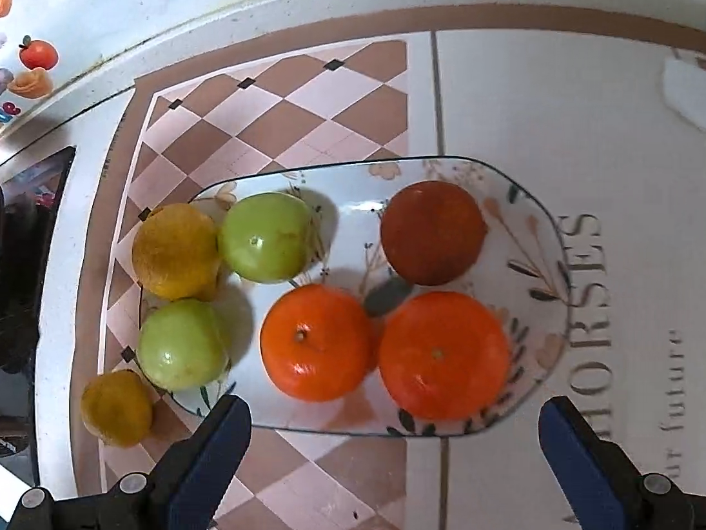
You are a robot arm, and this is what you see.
**Is the gripper opening of 0.04 m too narrow to fit around the brownish fruit at (433, 227)? Reply YES or NO.**
YES

**What is the camera-frame offset (left/right, up/down, forward/back) of the oval patterned plate at (519, 276) relative to the brownish fruit at (433, 227)? (Unit: m)**
0.053 to the right; 0.022 down; 0.034 forward

